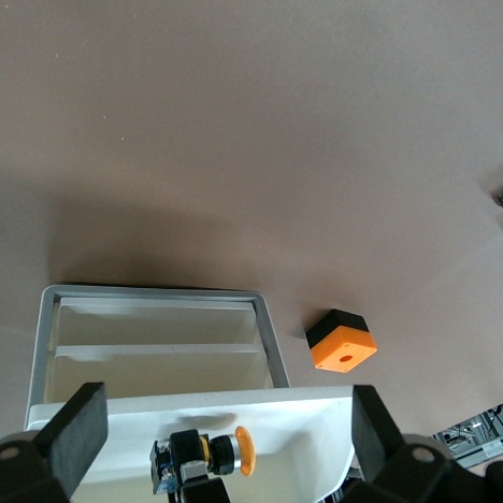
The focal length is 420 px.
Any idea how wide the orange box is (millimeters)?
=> 98 millimeters
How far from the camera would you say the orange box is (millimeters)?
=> 631 millimeters
